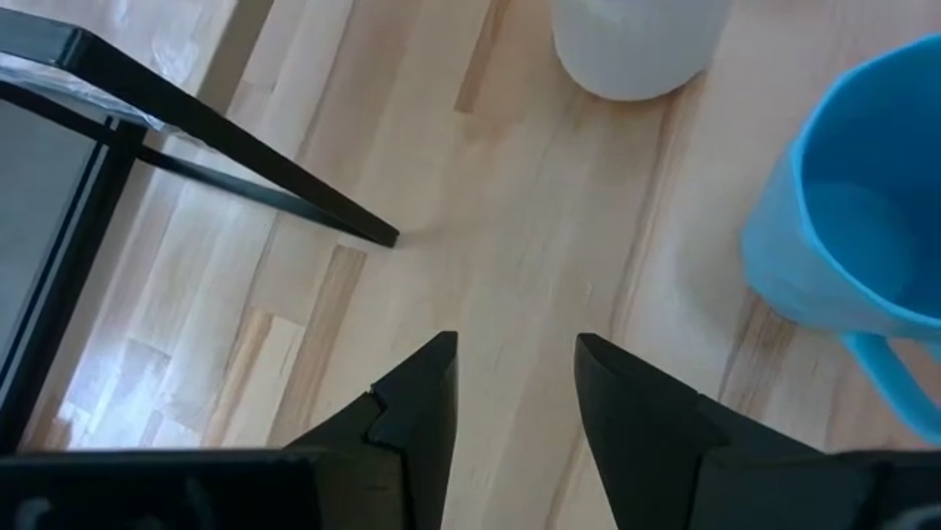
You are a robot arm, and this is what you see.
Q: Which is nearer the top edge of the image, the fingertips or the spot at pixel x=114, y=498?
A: the fingertips
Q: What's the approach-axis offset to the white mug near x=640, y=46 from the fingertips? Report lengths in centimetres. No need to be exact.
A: 14
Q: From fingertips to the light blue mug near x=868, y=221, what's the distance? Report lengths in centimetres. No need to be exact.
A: 21
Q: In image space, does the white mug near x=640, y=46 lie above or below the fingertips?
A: above
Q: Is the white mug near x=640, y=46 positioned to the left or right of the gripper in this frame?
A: right
